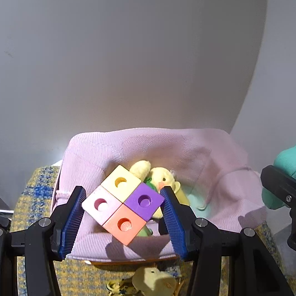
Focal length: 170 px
<question>Along the viewing direction, how far away is the yellow plush chick near (163, 177) in centimeters? Answer in JSON.</question>
<answer>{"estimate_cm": 29.4}</answer>
<question>The pink fabric basket near (221, 152) is how far from the camera in centimeters? Answer in JSON.</question>
<answer>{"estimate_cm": 27.3}</answer>
<question>I'm checking: the surface at (68, 187) further than 40 cm from the camera? Answer in JSON.</question>
<answer>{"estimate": false}</answer>
<question>camera to the surface at (176, 84) distance pls
Answer in centimeters. Answer in JSON.</question>
<answer>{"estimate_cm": 35.2}</answer>
<question>Compared with the surface at (37, 188), is the surface at (0, 169) closer to the camera? Answer in JSON.</question>
<answer>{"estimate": false}</answer>
<question>Which is farther from the spot the photo was taken from, the surface at (93, 235) or the surface at (79, 72)? Answer in JSON.</question>
<answer>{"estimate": "surface at (79, 72)"}</answer>
